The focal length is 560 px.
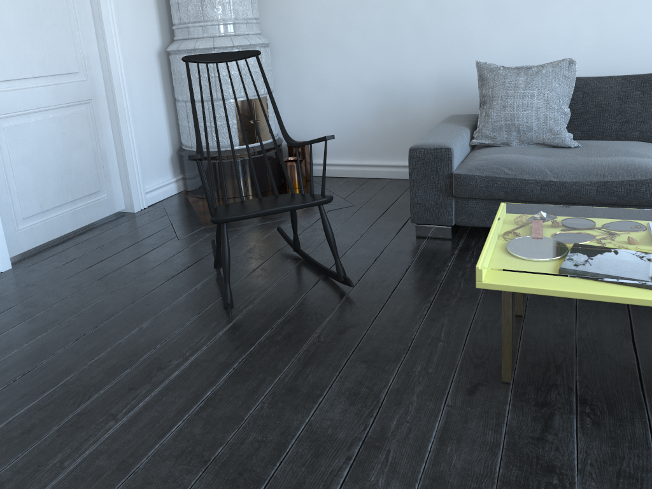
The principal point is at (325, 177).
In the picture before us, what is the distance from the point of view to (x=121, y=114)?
358cm

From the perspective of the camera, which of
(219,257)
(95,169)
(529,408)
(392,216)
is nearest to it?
(529,408)

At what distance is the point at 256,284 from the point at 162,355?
602 mm

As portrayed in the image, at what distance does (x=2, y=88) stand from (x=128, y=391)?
193 cm

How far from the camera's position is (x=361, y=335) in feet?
6.56

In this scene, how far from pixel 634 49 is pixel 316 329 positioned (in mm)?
2575

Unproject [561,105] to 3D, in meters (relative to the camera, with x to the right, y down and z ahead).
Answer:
(1.25, -0.38, 2.98)

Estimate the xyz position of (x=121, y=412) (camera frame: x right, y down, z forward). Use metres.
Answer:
(-0.61, 0.70, 1.68)

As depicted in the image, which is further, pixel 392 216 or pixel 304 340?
pixel 392 216

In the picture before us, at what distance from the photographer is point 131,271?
2742 millimetres

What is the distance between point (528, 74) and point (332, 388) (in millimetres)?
2075

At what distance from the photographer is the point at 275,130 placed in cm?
409

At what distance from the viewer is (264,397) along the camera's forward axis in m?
1.71

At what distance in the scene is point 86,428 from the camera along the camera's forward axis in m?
1.62

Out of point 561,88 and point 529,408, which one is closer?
point 529,408

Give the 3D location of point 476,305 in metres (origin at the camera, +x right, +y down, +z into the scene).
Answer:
(0.58, 0.49, 2.15)

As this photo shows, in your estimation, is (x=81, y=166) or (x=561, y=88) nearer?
(x=561, y=88)

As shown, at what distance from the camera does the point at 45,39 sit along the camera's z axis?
10.3 ft

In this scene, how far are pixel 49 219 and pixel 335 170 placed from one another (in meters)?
1.97

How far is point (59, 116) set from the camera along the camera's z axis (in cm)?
325

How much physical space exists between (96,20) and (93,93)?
1.46 ft

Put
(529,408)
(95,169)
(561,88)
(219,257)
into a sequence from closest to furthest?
1. (529,408)
2. (219,257)
3. (561,88)
4. (95,169)

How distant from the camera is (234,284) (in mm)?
2509
